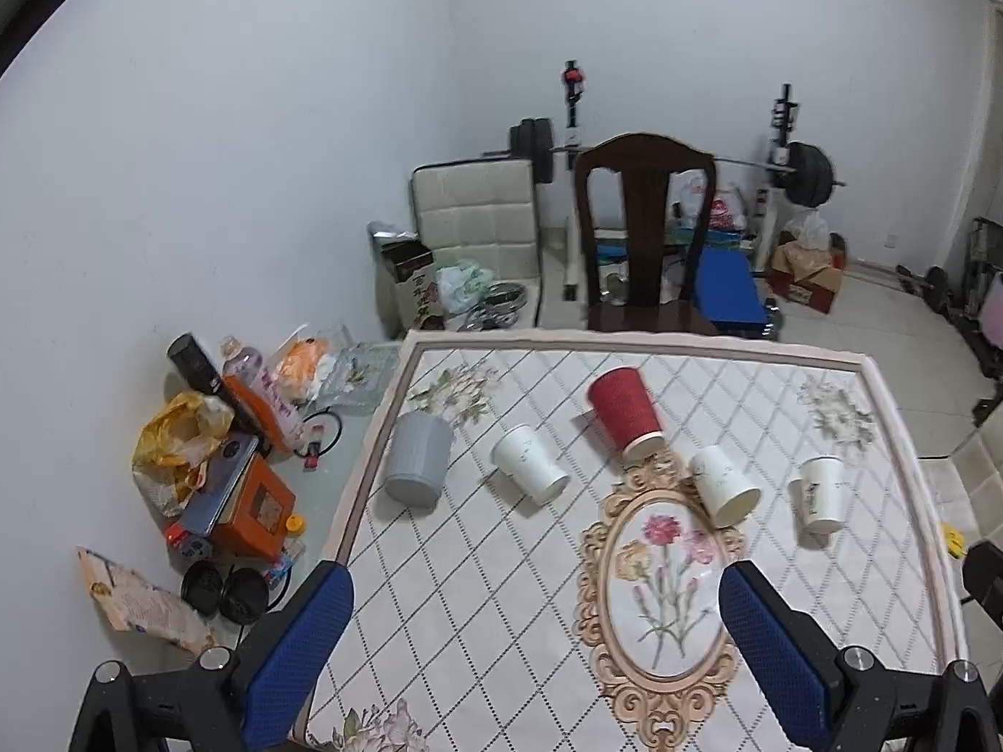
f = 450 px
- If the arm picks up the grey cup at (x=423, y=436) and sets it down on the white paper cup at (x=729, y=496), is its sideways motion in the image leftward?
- no
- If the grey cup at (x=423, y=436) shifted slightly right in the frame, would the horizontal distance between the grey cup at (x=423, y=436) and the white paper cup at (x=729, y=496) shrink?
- yes
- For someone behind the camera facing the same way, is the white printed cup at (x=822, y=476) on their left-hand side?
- no
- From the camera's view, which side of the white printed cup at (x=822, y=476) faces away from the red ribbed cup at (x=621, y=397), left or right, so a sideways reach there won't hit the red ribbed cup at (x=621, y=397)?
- right
